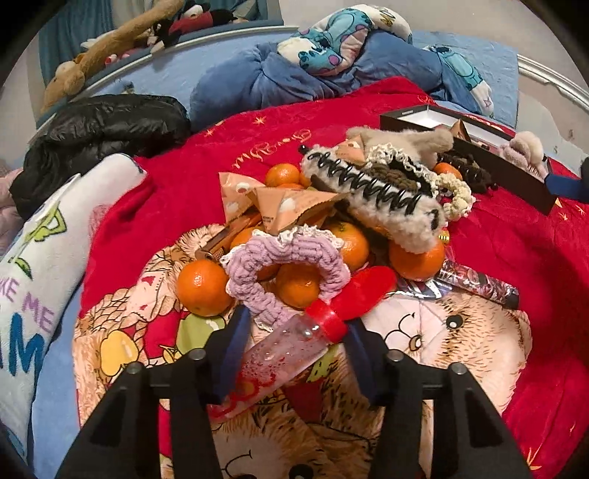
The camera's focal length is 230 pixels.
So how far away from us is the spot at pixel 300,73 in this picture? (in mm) I'd say 529 millimeters.
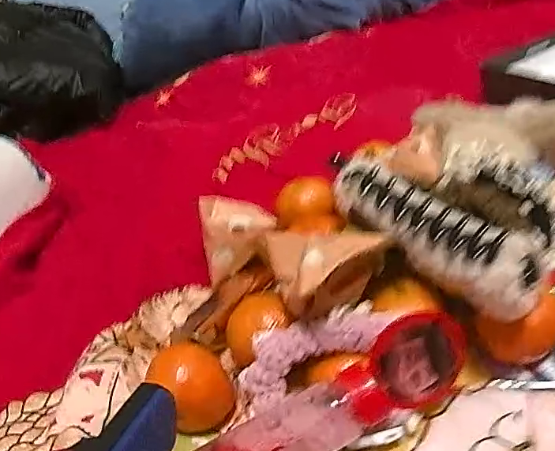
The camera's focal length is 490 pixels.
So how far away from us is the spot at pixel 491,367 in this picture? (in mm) I'd say 188 millimeters.
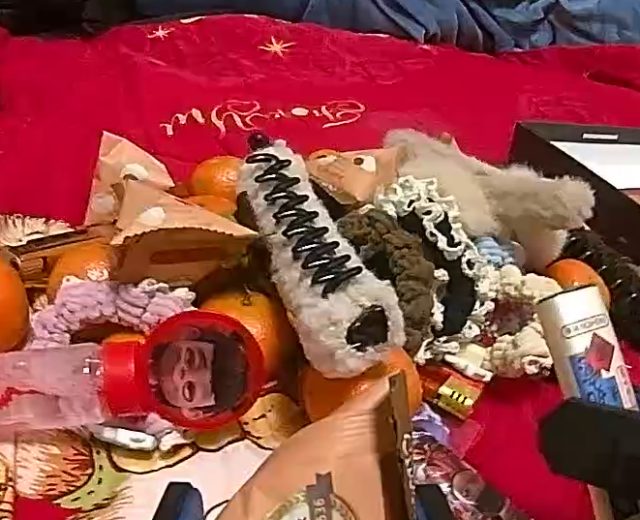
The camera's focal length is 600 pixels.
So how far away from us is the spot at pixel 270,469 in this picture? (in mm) I'd say 112 millimeters.
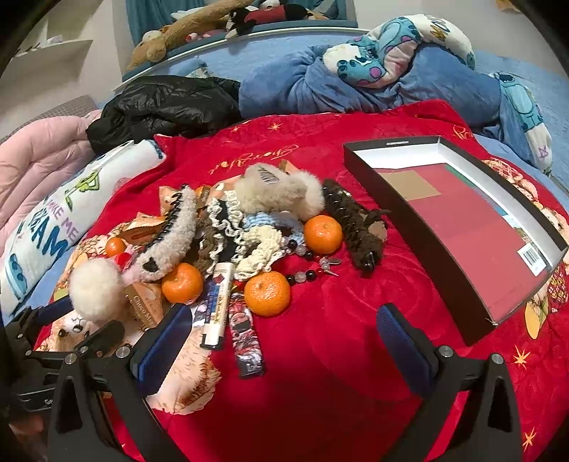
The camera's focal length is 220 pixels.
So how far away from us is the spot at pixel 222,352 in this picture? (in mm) I'd say 151 millimeters.
